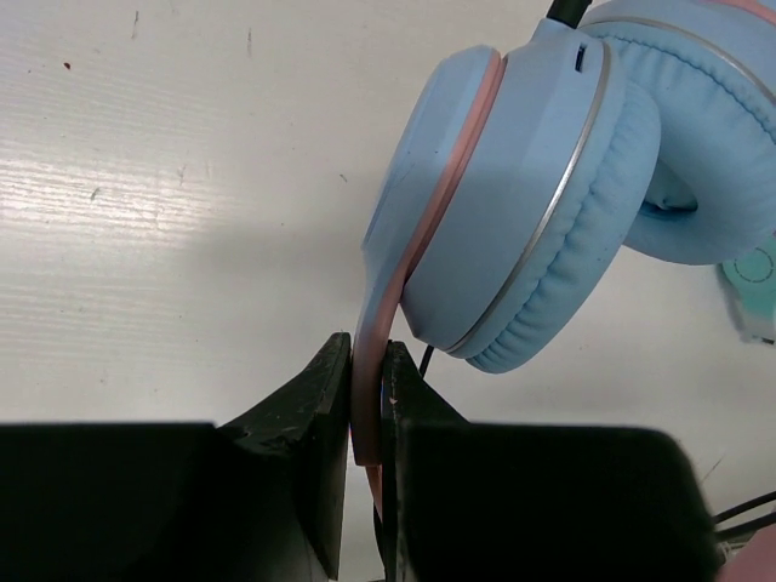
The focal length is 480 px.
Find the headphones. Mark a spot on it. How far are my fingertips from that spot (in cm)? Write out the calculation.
Where the fingertips would meet: at (368, 348), depth ≈ 14.9 cm
Headphones: at (621, 130), depth ≈ 9.5 cm
Ahead = object depth − fingertip depth = 9.5 − 14.9 = -5.4 cm
Right of the fingertips ≈ 5.3 cm
Down from the fingertips ≈ -5.0 cm
Distance = √(ahead² + right² + down²) = √((-5.4)² + 5.3² + (-5.0)²) = 9.1 cm
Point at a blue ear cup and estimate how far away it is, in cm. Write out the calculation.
Location: (546, 205)
Edges: (466, 172), (621, 241)
Apparent size = √((621 − 466)² + (241 − 172)²) = 170 px
Actual size ≈ 3.5 cm
Depth = focal length × actual size / apparent size = 480 × 3.5 / 170 = 9.9 cm
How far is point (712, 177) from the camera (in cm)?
12.2
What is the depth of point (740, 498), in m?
0.515
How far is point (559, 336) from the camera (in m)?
0.406
